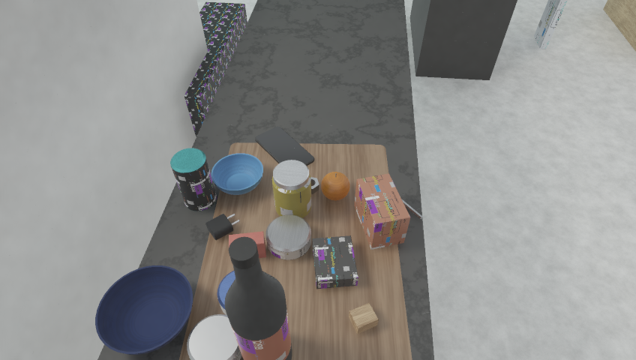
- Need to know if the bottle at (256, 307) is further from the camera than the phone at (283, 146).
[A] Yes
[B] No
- B
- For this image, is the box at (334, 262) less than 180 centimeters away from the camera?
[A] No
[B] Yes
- B
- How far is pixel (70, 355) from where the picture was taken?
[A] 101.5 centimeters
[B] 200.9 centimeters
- A
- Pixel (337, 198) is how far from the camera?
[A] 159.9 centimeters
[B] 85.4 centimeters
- B
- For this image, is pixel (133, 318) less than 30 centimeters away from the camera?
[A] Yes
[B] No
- B
